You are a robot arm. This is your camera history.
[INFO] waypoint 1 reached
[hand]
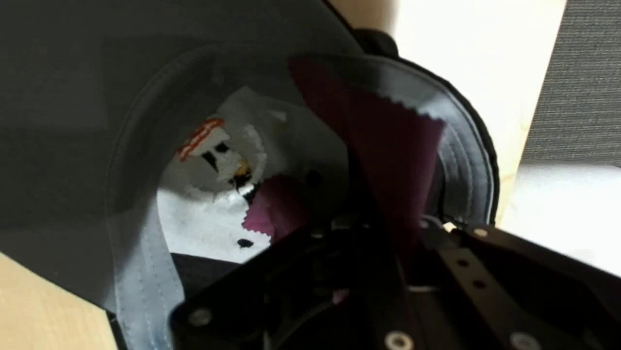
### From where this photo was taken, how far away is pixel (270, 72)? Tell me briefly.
The depth is 0.163 m.

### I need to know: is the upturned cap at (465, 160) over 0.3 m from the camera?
No

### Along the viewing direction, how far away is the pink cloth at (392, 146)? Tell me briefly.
I'd estimate 0.123 m.

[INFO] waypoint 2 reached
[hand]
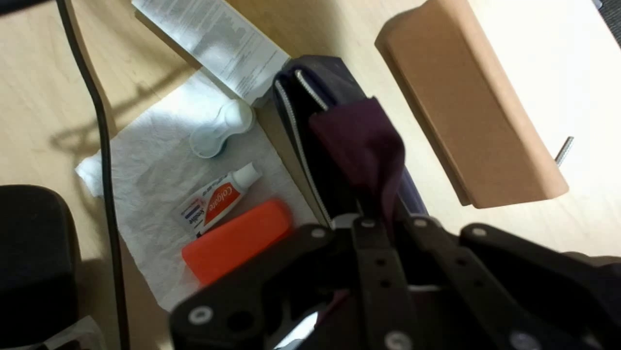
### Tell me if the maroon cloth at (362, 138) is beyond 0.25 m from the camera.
No

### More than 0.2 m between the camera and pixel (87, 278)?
Yes

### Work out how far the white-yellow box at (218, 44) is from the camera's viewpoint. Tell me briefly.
Looks like 0.284 m.

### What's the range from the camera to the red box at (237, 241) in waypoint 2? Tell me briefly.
The depth is 0.322 m.

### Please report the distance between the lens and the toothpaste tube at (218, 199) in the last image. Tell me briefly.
It's roughly 0.322 m from the lens.

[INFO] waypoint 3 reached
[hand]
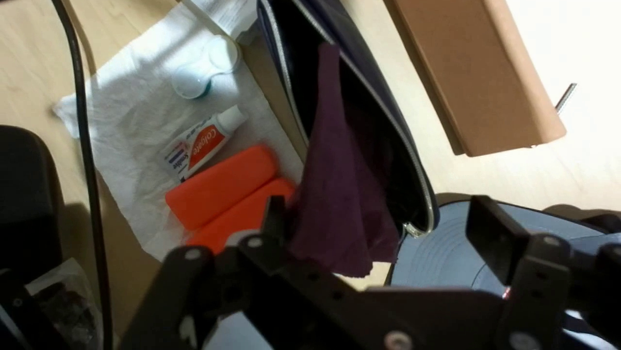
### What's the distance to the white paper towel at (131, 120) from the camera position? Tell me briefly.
0.328 m.

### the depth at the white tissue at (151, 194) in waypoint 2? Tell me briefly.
Its depth is about 0.345 m.

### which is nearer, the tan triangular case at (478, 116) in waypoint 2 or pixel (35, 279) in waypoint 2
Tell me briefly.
The tan triangular case at (478, 116) in waypoint 2 sits closer.

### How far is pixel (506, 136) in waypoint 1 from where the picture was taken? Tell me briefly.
It's about 0.213 m away.

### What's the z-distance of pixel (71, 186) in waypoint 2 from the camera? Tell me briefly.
Roughly 0.358 m from the viewpoint.

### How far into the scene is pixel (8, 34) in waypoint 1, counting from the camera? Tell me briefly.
Pixel (8, 34) in waypoint 1 sits about 0.149 m away.

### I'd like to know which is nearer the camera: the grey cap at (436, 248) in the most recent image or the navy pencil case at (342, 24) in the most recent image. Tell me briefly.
Pretty sure it's the navy pencil case.

